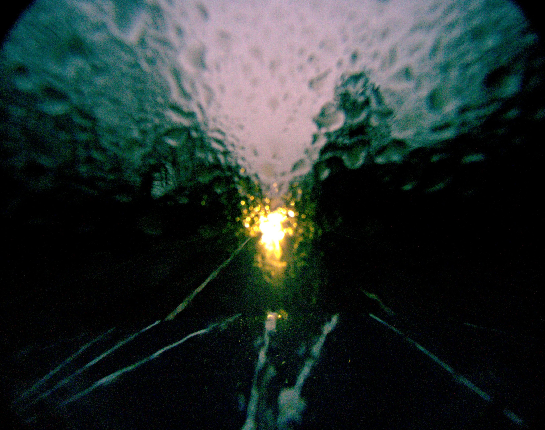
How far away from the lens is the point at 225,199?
38.1 metres

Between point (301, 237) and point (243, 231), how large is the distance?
25.3 ft

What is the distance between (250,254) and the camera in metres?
8.13

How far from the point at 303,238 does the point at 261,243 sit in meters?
2.84

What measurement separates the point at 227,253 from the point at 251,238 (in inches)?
191

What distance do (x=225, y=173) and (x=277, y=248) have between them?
29.2m

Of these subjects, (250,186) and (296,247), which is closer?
(296,247)

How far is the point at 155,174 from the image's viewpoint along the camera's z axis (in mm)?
14338

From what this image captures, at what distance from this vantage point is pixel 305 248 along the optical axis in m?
8.89

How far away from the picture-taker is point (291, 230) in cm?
1811

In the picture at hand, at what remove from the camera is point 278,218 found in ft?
115

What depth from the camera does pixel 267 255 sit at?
7.66 meters

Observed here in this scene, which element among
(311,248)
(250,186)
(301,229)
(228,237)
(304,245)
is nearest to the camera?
(311,248)

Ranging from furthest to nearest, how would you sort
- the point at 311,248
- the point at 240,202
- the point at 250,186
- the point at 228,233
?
1. the point at 250,186
2. the point at 240,202
3. the point at 228,233
4. the point at 311,248

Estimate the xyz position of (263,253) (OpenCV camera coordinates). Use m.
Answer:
(-0.41, 1.56, 8.21)

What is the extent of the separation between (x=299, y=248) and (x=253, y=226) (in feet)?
59.8

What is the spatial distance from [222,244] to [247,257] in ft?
14.0

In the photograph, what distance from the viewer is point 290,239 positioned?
11.8 m

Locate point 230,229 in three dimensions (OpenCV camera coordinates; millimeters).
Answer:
(-4948, 1450, 21818)

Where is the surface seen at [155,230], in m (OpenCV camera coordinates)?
(-9.05, 1.04, 14.69)

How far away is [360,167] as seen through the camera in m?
37.1

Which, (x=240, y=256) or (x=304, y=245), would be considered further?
(x=304, y=245)

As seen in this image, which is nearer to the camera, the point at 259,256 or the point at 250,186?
the point at 259,256
